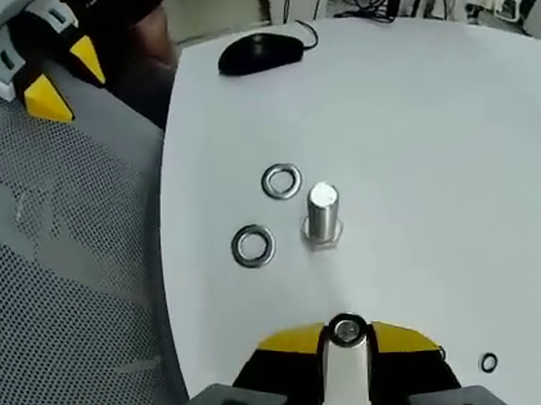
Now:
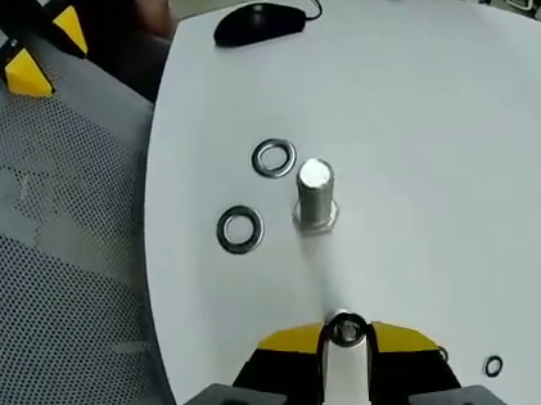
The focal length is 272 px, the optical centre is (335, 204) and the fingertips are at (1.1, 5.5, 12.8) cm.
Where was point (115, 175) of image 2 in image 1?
[125, 197]
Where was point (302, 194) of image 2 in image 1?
[311, 214]
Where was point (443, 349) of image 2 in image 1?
[442, 349]
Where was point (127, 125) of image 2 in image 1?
[139, 150]
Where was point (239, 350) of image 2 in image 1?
[243, 353]
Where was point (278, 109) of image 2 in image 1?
[282, 136]
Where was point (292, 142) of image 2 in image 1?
[297, 166]
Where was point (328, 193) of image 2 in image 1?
[333, 212]
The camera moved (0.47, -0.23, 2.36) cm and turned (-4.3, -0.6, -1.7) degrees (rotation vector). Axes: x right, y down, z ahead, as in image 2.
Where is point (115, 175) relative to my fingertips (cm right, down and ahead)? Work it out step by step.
Same point in image 1: (125, 197)
Lens distortion: too large to triangulate
Depth by eye: about 18.8 cm
Right of the camera: about -20.3 cm
Down from the camera: about -2.7 cm
From the fingertips = (right, down, depth) - fingertips = (-20.3, -2.7, 18.8) - (1.1, 5.5, 12.8) = (-21.4, -8.2, 6.0) cm
Between the fingers? no
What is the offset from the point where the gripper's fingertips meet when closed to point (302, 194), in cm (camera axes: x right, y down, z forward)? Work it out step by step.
Same point in image 1: (311, 214)
Lens distortion: small
Corrected for the turn = (311, 214) rotated by (4.3, 0.6, 1.7) degrees = (314, 193)
Disparity in x = 314 - 302 = 12 px
Pixels from centre = 314 - 335 = -21 px
Depth = (focal length * move right - pixels from centre * move ahead) / disparity = (272 * 0.47 - (-21) * 2.36) / 12 = (127.84 - (-49.56)) / 12 = 177.4 / 12 = 14.8 cm
Right of the camera = (x - centre x) * depth / focal length = (302 - 335) * 14.8 / 272 = -1.8 cm
Down from the camera = (y - centre y) * depth / focal length = (194 - 204) * 14.8 / 272 = -0.5 cm
From the fingertips = (right, down, depth) - fingertips = (-1.8, -0.5, 14.8) - (1.1, 5.5, 12.8) = (-2.9, -6.0, 2.0) cm
Between the fingers? no
